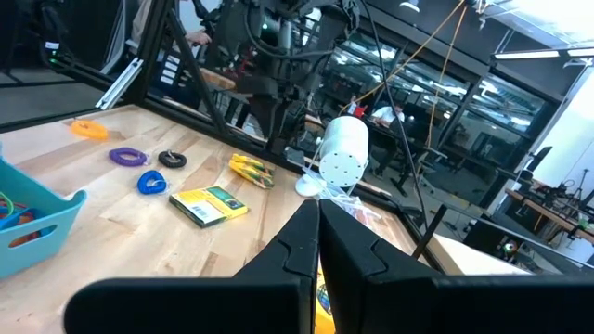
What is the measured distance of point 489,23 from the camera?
12.489ft

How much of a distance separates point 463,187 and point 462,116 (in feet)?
3.363

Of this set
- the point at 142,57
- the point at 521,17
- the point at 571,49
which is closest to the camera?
the point at 142,57

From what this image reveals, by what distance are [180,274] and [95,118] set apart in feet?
1.349

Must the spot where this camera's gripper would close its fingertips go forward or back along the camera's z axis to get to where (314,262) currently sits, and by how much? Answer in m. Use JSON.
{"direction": "back", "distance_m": 0.045}

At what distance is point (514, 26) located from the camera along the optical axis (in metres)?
3.740

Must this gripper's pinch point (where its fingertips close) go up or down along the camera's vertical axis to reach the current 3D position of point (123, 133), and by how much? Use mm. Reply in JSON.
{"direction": "up", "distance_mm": 76}

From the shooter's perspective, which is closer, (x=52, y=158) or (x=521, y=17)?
(x=52, y=158)

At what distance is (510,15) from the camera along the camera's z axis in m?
3.604

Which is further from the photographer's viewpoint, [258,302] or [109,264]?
[109,264]

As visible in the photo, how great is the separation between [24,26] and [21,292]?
0.738m

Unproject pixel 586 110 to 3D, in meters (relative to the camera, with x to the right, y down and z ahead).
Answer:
(3.454, -0.631, 3.549)

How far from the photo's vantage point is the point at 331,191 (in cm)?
64.0

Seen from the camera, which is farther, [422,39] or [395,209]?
[422,39]

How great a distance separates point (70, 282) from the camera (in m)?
0.255

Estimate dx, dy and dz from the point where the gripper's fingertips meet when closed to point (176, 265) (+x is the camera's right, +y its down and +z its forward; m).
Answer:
(-0.139, 0.091, 0.214)

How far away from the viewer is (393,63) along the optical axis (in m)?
3.984

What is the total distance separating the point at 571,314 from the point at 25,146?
538mm

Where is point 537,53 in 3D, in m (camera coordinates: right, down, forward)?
(2.808, -1.284, 3.455)

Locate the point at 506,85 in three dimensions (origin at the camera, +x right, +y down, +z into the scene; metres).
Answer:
(2.802, -1.041, 3.968)

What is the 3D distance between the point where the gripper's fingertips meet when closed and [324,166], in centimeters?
52.2

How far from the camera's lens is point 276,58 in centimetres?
51.5

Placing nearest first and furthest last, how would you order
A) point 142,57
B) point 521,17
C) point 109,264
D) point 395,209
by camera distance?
point 109,264
point 142,57
point 395,209
point 521,17

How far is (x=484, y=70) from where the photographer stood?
155.09 inches

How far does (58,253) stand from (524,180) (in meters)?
4.307

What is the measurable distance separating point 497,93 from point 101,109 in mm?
4663

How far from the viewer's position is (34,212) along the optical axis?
0.282 m
